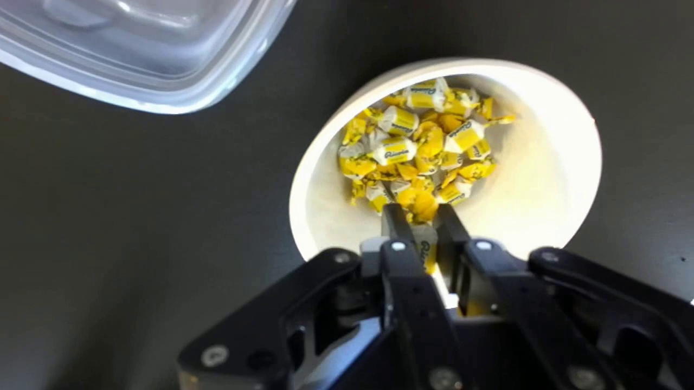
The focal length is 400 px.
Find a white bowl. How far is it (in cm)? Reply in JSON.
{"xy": [526, 207], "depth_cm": 24.8}
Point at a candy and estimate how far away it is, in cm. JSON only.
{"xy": [396, 149], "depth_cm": 23.8}
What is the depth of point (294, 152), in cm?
27.3
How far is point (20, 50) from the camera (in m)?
0.193
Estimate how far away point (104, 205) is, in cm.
28.6
